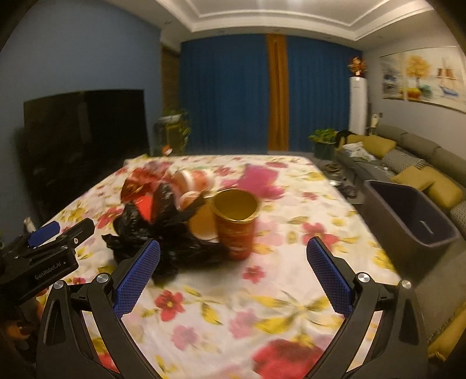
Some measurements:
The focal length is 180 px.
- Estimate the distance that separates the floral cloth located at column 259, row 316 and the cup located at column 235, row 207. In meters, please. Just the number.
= 0.155
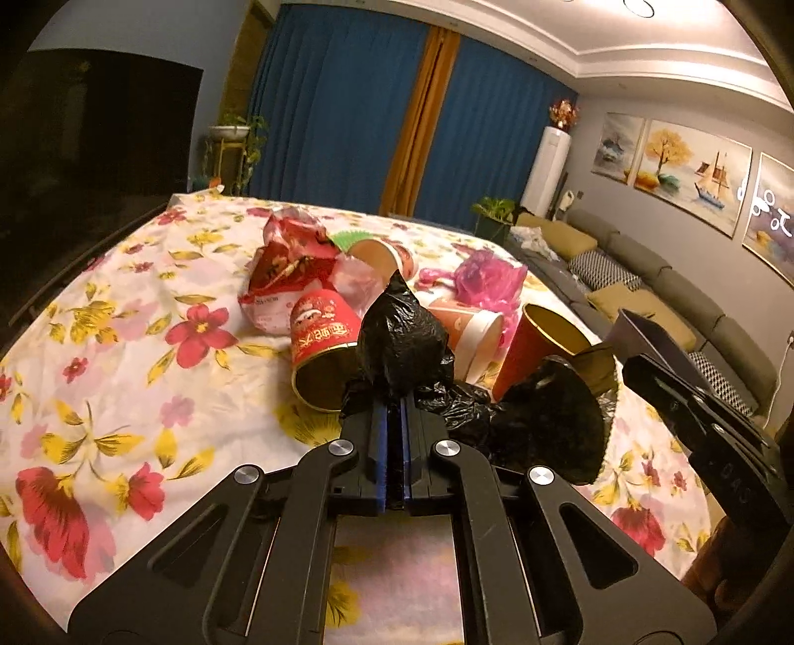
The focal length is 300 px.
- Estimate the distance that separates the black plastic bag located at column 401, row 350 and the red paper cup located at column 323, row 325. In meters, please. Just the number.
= 0.101
